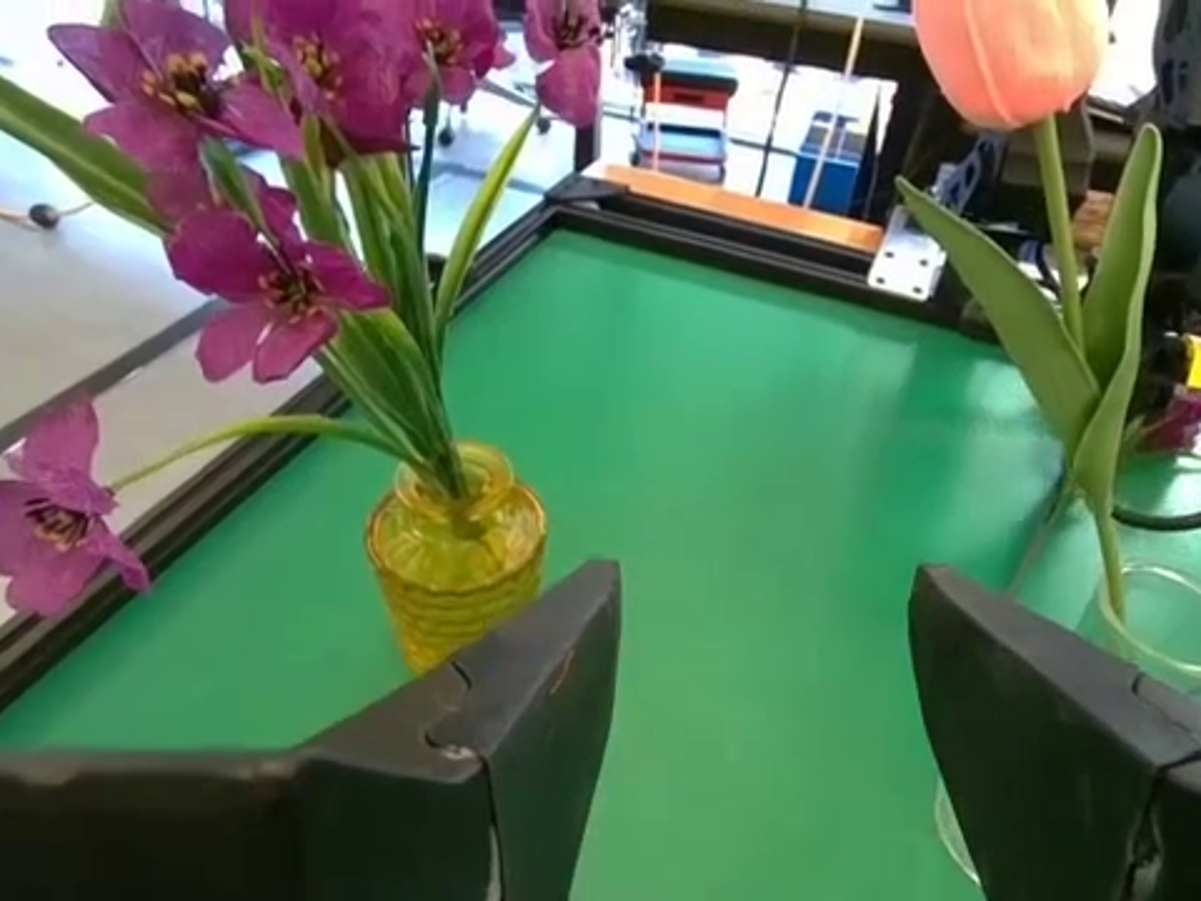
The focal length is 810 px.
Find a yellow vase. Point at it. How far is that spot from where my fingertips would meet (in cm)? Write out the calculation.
Where the fingertips would meet: pixel (765, 599), depth ≈ 11.0 cm
Yellow vase: pixel (456, 544), depth ≈ 31.5 cm
Forward = object depth - fingertip depth = 31.5 - 11.0 = 20.5 cm
Right of the fingertips ≈ -10.1 cm
Down from the fingertips ≈ 1.4 cm
Straight-line distance = sqrt(forward^2 + right^2 + down^2) = sqrt(20.5^2 + (-10.1)^2 + 1.4^2) = 22.9 cm
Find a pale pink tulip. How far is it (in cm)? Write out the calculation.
Position in the image: (1012, 51)
Edges: (929, 65), (1099, 65)
Size in the image = 1099 - 929 = 170 px
Real size ≈ 3.5 cm
Distance from the camera = focal length * real size / size in the image = 810 * 3.5 / 170 = 16.7 cm
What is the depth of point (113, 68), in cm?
15.9
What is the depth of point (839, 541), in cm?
46.1
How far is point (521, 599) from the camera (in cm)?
33.4
